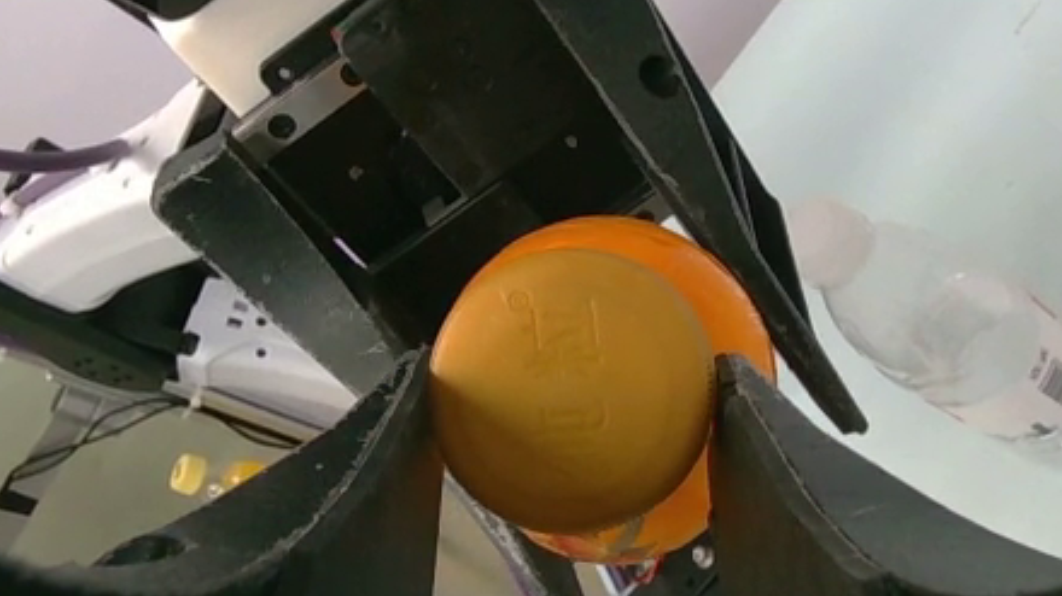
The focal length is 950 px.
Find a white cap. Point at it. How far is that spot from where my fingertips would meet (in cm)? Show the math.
Where the fingertips would meet: at (579, 366), depth ~ 14.9 cm
White cap: at (831, 235), depth ~ 34.5 cm
Forward = object depth - fingertip depth = 34.5 - 14.9 = 19.6 cm
Right of the fingertips ~ 9.0 cm
Down from the fingertips ~ -2.6 cm
Total distance = sqrt(forward**2 + right**2 + down**2) = sqrt(19.6**2 + 9.0**2 + (-2.6)**2) = 21.7 cm
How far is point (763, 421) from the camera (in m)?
0.111
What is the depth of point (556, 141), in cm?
22.0
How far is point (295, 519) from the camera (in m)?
0.081
